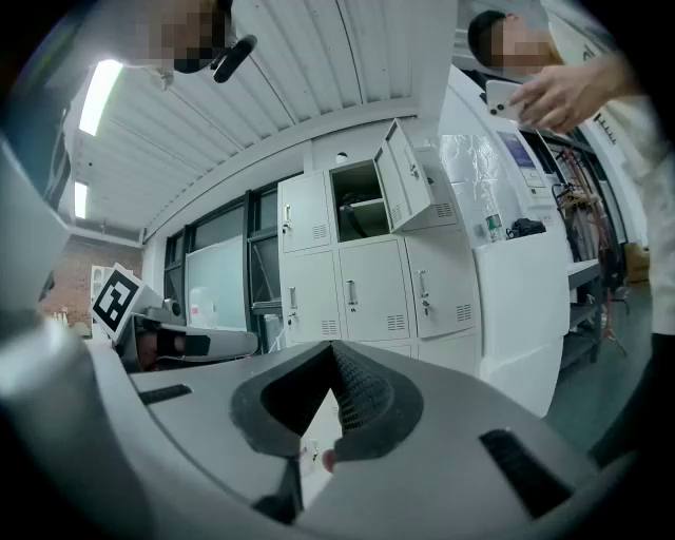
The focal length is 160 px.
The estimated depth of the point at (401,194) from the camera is 56.9 centimeters.
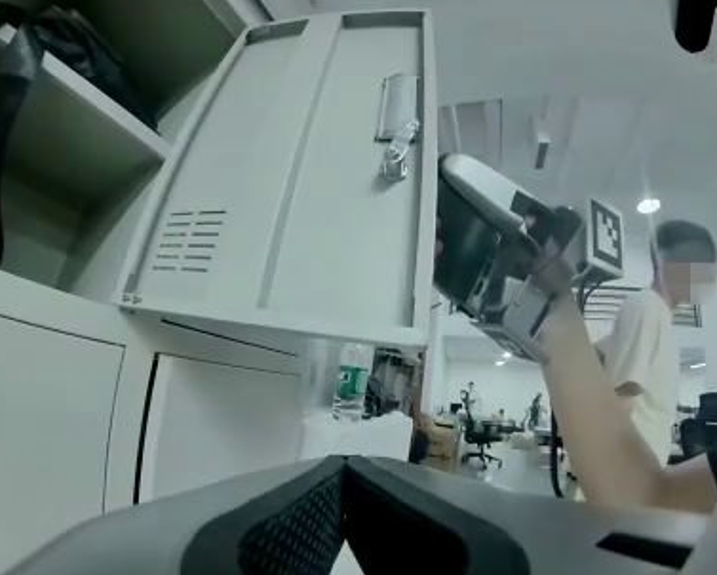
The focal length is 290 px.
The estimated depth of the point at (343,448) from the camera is 52.5 centimeters.
